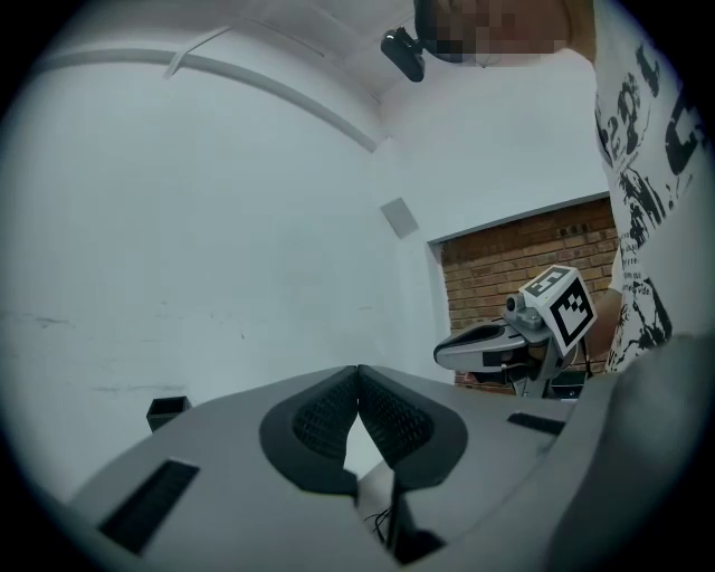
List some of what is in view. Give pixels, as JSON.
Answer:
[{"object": "glasses", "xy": [385, 521]}]

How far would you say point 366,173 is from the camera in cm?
97.7

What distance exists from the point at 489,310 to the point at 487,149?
36.65 inches

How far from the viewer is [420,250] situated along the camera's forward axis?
3.174 ft

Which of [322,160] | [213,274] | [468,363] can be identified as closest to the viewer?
[468,363]

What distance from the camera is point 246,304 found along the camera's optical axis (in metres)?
0.43

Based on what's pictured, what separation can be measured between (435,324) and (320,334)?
2.087 feet

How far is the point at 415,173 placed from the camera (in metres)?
1.01

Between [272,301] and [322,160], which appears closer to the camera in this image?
[272,301]

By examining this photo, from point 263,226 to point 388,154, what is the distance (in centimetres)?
114.6

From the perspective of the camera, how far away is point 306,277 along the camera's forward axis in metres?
0.58

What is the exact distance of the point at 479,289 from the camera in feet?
2.89

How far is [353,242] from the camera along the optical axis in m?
0.78

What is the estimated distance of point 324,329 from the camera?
59.1 cm

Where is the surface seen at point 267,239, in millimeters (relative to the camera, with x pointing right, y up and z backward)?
(-295, 140, -503)

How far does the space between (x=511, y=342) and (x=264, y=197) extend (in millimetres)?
715

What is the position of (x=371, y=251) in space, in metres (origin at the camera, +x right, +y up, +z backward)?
(0.068, 0.157, -0.853)

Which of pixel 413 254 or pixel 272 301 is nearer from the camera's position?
pixel 272 301
